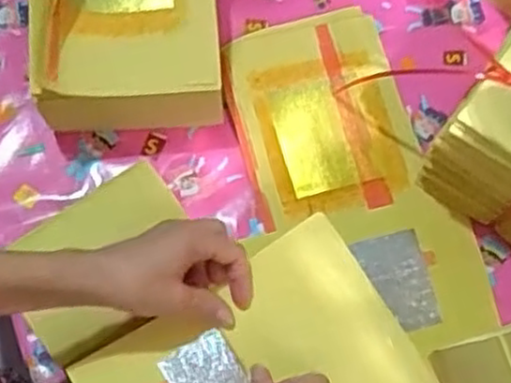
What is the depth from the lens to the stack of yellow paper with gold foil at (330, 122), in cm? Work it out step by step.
Opposite edges: (307, 17), (370, 209)
Actual size across the line of sight ≈ 19.1 cm
Size in the image = √((370 - 307)² + (209 - 17)²) = 202 px
Focal length ≈ 710 px
Depth = focal length × actual size / size in the image = 710 × 19.1 / 202 = 67.1 cm
